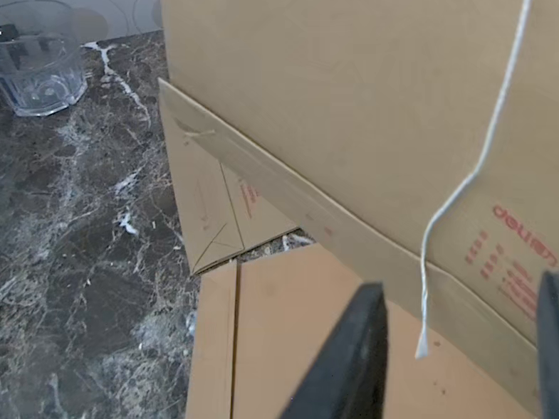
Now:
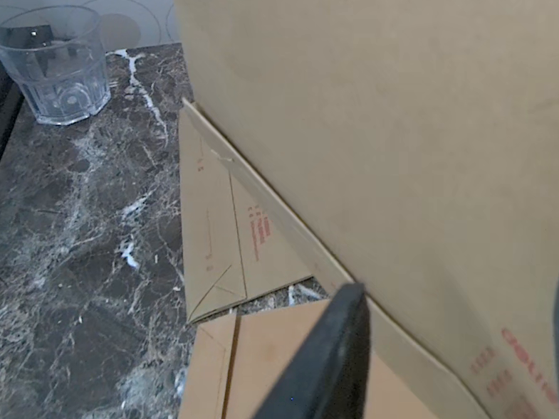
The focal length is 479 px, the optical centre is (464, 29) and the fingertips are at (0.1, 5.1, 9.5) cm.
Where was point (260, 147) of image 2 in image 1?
[251, 107]
